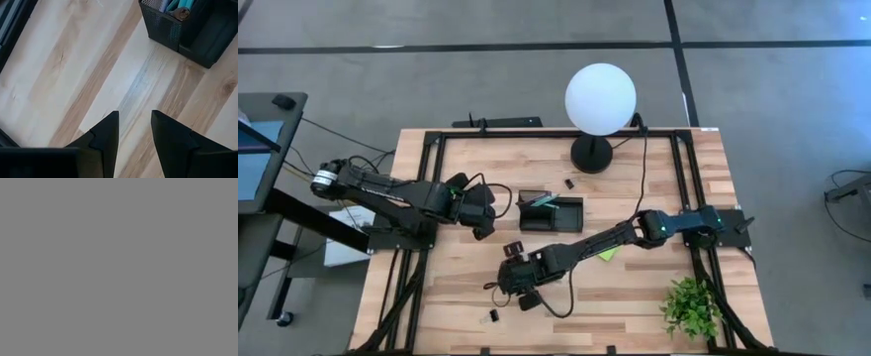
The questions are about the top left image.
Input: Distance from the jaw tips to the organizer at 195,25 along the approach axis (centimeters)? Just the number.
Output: 14.4
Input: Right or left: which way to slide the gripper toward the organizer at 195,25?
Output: right
